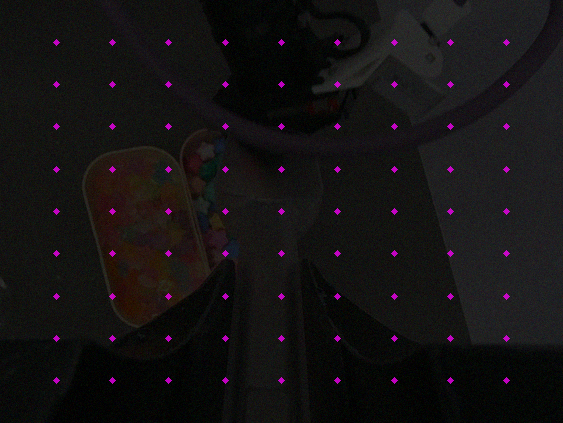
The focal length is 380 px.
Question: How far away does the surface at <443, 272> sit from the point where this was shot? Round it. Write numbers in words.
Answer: Fifty-six centimetres

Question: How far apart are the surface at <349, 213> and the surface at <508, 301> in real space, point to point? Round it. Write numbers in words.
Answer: Twenty-four centimetres

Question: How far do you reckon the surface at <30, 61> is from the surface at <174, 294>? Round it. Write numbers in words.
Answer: Thirty centimetres

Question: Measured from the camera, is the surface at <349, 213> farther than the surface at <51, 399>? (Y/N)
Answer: Y

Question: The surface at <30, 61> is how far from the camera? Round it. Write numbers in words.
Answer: Forty-one centimetres

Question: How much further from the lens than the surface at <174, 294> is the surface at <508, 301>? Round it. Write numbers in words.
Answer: Seven centimetres

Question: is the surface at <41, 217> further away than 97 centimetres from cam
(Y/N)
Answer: N

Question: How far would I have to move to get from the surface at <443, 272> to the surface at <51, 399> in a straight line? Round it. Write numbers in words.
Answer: Fifty-nine centimetres

